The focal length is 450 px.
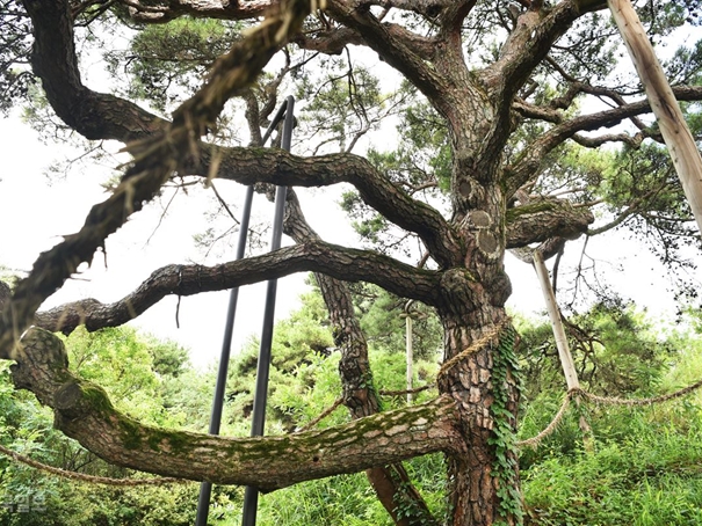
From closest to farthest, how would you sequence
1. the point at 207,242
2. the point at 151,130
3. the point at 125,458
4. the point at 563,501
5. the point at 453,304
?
1. the point at 125,458
2. the point at 151,130
3. the point at 453,304
4. the point at 563,501
5. the point at 207,242

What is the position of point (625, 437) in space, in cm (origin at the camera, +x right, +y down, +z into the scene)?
(265, 168, 427)

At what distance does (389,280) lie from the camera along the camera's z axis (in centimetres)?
273

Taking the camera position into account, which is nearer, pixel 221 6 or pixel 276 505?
pixel 221 6

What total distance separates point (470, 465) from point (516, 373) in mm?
589

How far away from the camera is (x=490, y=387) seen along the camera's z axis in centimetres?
248

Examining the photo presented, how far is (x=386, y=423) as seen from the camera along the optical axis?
2.23 meters

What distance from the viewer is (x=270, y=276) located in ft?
8.58

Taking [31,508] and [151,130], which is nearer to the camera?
[151,130]

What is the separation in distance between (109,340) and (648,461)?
297 inches

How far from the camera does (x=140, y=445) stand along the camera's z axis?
1.84 meters

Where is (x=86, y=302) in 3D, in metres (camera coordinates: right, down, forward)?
(-1.59, 0.24, 2.75)

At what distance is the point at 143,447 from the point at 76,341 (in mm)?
5986

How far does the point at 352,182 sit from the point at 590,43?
334cm

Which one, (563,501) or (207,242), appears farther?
(207,242)

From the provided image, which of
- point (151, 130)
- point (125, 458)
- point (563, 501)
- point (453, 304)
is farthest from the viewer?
point (563, 501)

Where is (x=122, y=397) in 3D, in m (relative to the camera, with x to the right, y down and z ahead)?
(-3.55, 2.10, 7.08)

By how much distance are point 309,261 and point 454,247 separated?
37.2 inches

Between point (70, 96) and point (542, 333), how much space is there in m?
5.50

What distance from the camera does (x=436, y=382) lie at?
262 centimetres

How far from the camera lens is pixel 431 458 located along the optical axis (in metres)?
4.94

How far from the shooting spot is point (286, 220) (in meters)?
3.90

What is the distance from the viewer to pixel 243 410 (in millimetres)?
10039
